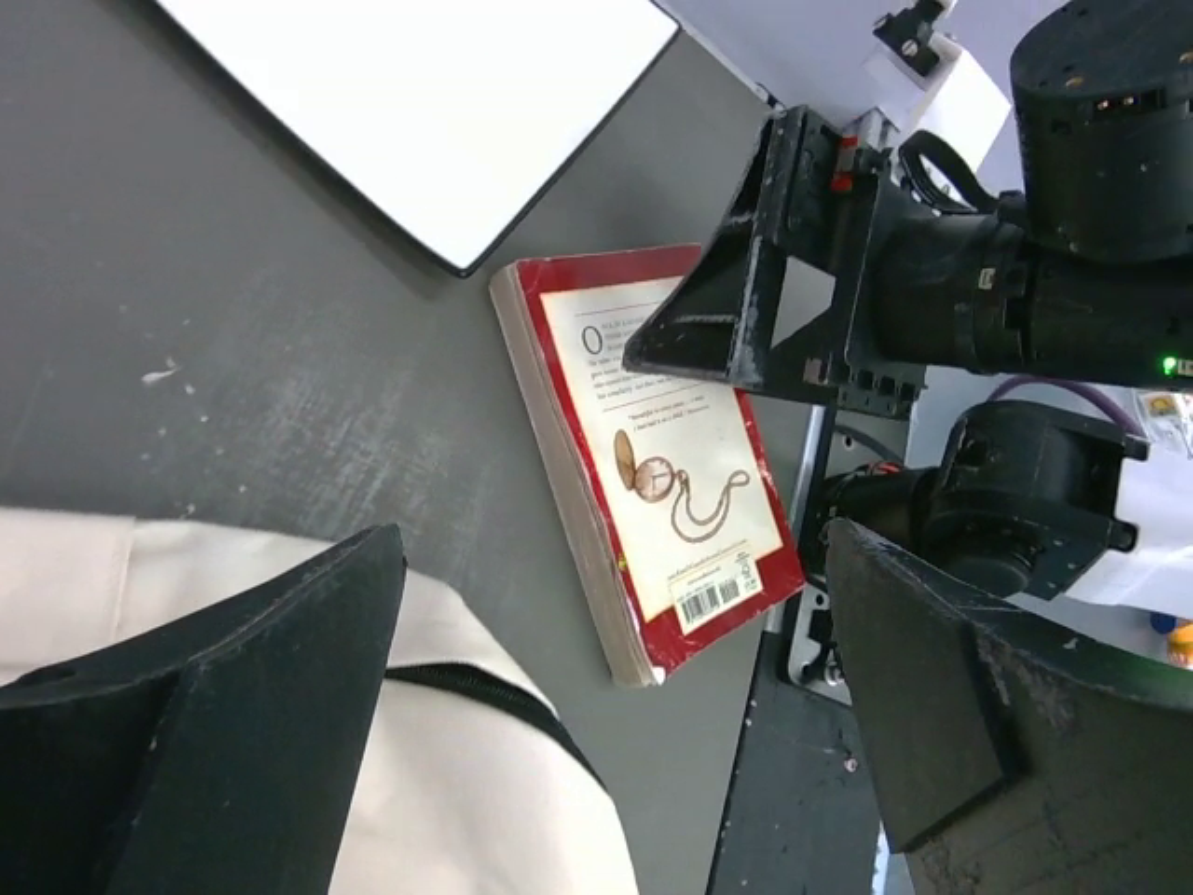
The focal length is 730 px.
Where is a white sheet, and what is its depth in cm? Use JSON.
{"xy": [444, 107], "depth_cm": 32.6}
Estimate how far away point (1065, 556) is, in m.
0.312
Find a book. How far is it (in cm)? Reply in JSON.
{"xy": [677, 530], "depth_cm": 35.4}
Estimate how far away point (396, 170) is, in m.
0.305
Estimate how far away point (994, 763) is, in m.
0.082
